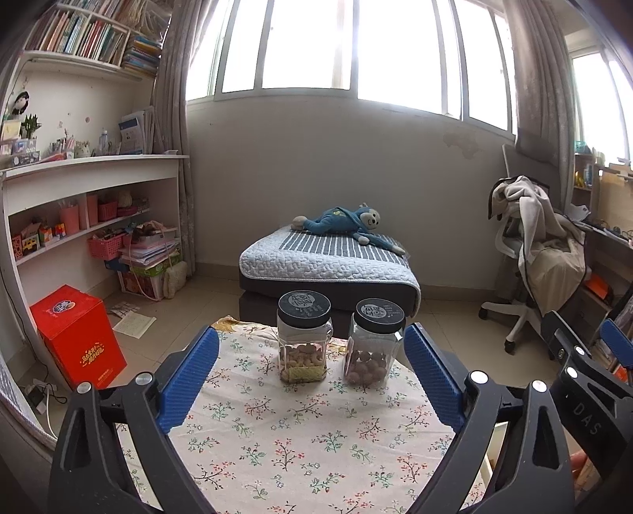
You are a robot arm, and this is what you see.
What's the camera depth reading for the point at (507, 318)? Answer in a sentence. Answer: The camera is separated from the point at (507, 318) by 1094 mm.
How far from the camera would you say the point at (470, 98) is? Answer in a sentence. Answer: The camera's distance to the point at (470, 98) comes out to 942 mm.
Is the point at (326, 420) located more distant from the camera compared to the point at (442, 170)? (yes/no) Answer: no
How far off is the point at (247, 157) from whoever took this picture? Answer in a sentence. Answer: Looking through the camera, the point at (247, 157) is about 1173 mm away.
Camera-to-point at (194, 325) range? Answer in a sentence. Answer: The distance between the lens and the point at (194, 325) is 975 mm.
